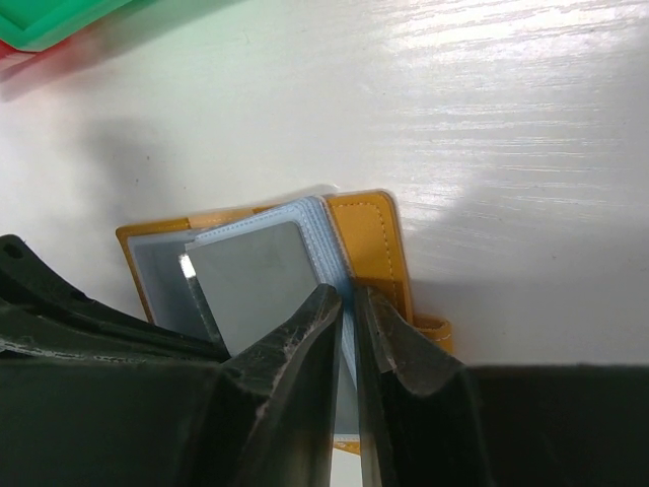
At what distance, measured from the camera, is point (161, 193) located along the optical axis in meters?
0.211

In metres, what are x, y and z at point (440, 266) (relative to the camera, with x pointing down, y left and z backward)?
(0.007, -0.037, -0.135)

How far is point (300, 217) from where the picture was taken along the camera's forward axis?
15.4 centimetres

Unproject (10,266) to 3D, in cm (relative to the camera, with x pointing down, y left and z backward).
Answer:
(0.9, 12.6, -18.4)

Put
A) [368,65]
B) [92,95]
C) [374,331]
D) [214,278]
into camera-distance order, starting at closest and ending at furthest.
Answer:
[374,331]
[368,65]
[214,278]
[92,95]

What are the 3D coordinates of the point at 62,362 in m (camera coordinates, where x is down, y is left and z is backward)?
(0.009, 0.020, -0.036)

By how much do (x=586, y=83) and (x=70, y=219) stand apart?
281 mm

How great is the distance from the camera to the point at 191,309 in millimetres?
223

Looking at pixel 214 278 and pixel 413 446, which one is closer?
pixel 413 446

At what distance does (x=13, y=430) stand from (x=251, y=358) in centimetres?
5.3

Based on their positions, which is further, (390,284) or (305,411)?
(390,284)

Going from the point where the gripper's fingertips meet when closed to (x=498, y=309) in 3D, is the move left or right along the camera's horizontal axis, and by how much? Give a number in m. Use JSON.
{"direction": "right", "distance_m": 0.044}

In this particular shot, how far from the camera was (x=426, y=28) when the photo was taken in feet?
0.380

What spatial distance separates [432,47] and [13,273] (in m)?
0.178

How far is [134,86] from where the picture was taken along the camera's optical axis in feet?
0.650

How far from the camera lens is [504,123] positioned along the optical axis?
111 mm

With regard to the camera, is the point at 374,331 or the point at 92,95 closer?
the point at 374,331

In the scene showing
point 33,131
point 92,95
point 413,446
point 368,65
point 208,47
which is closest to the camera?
point 413,446

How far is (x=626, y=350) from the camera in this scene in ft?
0.361

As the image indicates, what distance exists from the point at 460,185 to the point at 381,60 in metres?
0.043

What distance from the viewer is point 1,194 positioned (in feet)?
1.076

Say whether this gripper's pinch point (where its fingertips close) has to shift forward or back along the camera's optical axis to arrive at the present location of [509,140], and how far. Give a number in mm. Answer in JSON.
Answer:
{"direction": "back", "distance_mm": 37}

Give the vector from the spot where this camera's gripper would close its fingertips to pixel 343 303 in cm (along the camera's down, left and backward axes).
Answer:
(0.4, 0.1, -0.6)

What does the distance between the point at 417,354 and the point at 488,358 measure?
0.064 metres

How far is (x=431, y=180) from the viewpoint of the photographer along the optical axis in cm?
12.8

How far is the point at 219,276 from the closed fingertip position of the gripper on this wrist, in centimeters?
6.5
